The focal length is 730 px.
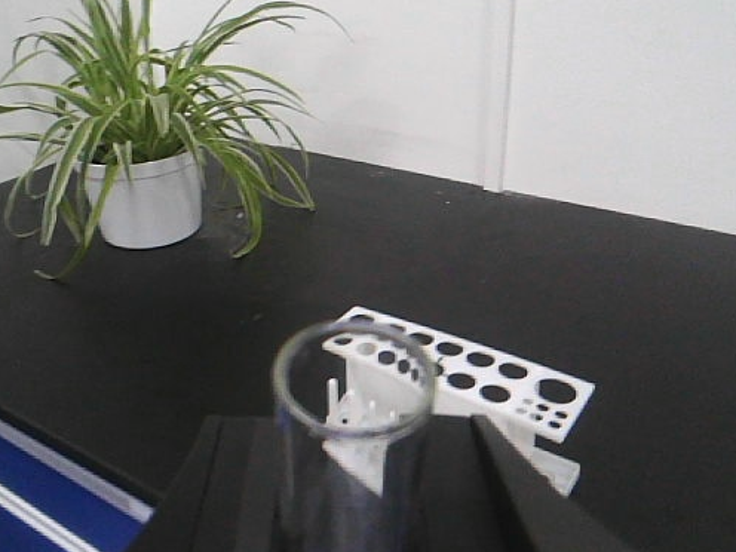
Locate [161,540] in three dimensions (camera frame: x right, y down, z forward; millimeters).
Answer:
(-25, 32, 87)

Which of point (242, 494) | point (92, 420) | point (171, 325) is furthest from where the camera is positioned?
point (171, 325)

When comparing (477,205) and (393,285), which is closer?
(393,285)

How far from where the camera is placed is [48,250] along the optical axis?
1.00 m

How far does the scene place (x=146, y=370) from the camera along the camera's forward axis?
0.75m

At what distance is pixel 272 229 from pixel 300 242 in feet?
0.20

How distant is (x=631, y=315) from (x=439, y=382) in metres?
0.34

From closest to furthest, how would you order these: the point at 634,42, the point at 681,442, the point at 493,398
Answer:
1. the point at 493,398
2. the point at 681,442
3. the point at 634,42

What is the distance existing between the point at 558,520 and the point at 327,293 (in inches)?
31.33

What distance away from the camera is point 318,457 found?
0.09 metres

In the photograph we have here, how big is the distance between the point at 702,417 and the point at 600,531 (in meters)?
0.66

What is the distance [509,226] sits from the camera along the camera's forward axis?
1025 millimetres

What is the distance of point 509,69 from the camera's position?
41.47 inches

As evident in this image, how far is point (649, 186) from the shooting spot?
102.0 cm

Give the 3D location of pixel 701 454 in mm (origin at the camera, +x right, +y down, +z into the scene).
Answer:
(279, 150, 632)

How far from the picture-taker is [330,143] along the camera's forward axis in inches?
50.61

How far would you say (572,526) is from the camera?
3.39 inches

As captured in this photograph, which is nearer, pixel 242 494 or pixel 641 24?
pixel 242 494

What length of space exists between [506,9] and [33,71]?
775 millimetres

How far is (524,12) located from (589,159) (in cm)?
22.2

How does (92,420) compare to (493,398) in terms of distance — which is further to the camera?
(92,420)

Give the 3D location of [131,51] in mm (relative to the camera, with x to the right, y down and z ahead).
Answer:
(-308, -293, 948)

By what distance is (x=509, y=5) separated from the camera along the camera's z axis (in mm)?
1013
